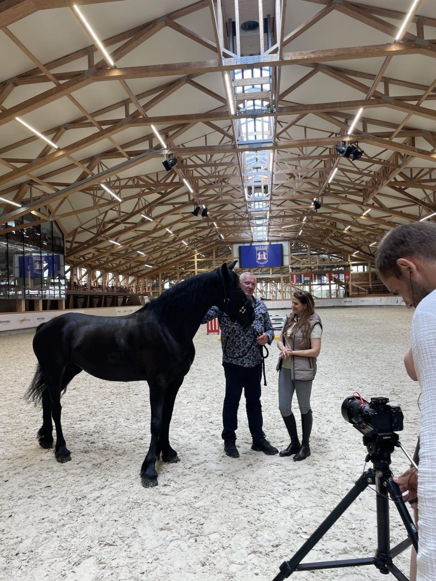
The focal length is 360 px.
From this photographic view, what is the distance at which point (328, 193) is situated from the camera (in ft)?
61.5

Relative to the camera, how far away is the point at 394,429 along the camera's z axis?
122 centimetres

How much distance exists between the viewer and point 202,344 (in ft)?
34.3

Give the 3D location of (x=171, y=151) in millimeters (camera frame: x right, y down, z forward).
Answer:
(-1543, -4636, 12164)

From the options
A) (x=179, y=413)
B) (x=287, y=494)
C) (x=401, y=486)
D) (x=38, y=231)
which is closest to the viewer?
(x=401, y=486)

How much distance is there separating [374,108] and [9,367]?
38.7 ft

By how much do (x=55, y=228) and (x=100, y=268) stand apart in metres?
10.1

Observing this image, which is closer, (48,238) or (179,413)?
(179,413)

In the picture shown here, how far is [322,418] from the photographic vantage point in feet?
12.9

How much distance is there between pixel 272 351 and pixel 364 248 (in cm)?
2588

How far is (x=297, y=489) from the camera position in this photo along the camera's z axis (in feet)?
8.25

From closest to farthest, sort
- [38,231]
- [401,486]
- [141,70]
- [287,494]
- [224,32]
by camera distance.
[401,486], [287,494], [141,70], [224,32], [38,231]

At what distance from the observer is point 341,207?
72.9ft

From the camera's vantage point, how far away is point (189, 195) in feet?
68.7

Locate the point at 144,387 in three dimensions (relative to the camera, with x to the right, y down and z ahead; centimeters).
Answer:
(-116, 155, 578)

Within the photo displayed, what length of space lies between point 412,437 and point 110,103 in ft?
33.1

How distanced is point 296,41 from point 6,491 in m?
9.76

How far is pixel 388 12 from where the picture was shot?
6770 mm

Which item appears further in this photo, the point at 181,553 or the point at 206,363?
the point at 206,363

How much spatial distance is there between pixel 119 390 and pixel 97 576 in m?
3.98

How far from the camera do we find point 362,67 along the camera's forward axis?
345 inches

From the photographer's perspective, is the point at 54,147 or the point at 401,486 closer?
the point at 401,486

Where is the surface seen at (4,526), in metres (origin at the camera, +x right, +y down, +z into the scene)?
(-1.30, 1.44, 2.22)
